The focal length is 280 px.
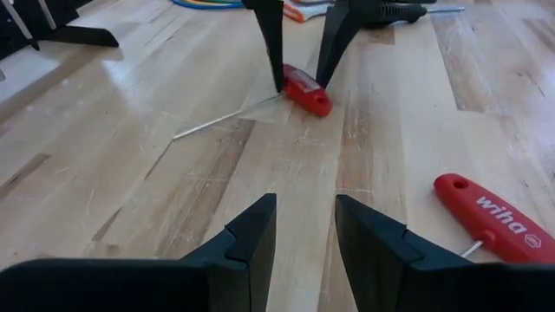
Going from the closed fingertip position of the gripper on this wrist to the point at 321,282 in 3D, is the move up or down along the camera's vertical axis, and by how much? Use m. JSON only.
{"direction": "down", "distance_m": 0.044}

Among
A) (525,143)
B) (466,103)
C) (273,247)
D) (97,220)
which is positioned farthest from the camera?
(466,103)

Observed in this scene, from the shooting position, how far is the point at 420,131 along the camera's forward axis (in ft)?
0.709

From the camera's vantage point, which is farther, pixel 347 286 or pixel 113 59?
pixel 113 59

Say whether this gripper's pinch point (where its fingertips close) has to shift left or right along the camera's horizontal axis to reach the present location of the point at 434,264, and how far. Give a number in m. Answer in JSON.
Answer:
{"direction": "right", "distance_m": 0.021}

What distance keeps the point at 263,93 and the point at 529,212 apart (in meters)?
0.208

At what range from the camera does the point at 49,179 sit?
19.4 centimetres

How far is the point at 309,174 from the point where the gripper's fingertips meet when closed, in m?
0.082

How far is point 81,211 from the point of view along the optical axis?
0.578ft

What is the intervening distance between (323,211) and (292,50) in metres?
0.204

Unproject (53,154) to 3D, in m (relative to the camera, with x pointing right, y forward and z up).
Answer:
(-0.172, 0.210, 0.003)

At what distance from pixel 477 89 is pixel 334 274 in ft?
0.718

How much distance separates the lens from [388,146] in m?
0.206

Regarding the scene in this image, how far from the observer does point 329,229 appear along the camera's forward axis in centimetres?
16.3

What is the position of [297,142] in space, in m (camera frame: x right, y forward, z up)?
(0.013, 0.211, 0.012)

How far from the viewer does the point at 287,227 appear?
6.47 inches

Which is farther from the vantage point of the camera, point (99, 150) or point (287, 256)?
point (99, 150)

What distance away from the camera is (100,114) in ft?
0.793

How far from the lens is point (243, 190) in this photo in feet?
0.602

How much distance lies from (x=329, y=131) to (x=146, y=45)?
0.821ft

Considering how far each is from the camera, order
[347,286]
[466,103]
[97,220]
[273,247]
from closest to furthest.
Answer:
[273,247]
[347,286]
[97,220]
[466,103]

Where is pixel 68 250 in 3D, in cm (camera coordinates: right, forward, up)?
(-12.1, 15.8, -5.2)

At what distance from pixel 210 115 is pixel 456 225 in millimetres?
193

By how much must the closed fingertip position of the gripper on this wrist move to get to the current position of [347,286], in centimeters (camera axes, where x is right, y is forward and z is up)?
(2.4, 3.2, -4.6)

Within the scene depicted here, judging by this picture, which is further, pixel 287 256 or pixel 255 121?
pixel 255 121

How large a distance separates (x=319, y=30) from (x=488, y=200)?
0.265 m

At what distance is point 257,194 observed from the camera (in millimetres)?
181
